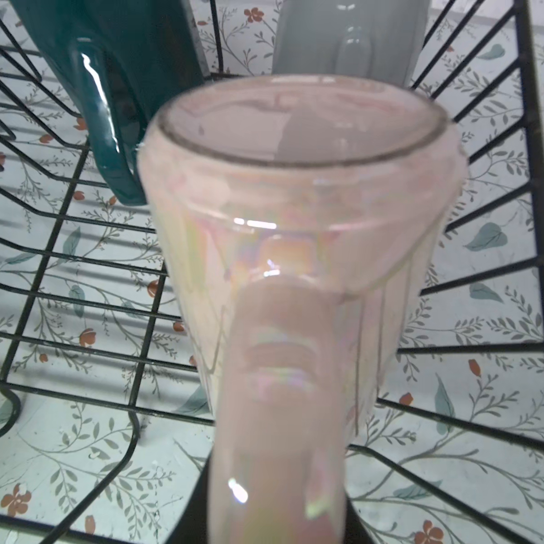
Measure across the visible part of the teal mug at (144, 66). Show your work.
Actual span ≈ 7.2 cm
Endpoints: (75, 103), (197, 39)
Span in pixels = √((197 − 75)² + (103 − 39)²) = 138 px
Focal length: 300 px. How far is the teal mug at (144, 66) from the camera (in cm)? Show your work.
Depth = focal length × actual span ÷ span in pixels = 300 × 7.2 ÷ 138 = 15.7 cm
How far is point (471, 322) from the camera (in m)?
0.206
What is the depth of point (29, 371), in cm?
20.4
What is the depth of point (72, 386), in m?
0.201
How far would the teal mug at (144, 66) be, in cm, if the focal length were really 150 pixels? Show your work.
Depth = focal length × actual span ÷ span in pixels = 150 × 7.2 ÷ 138 = 7.8 cm
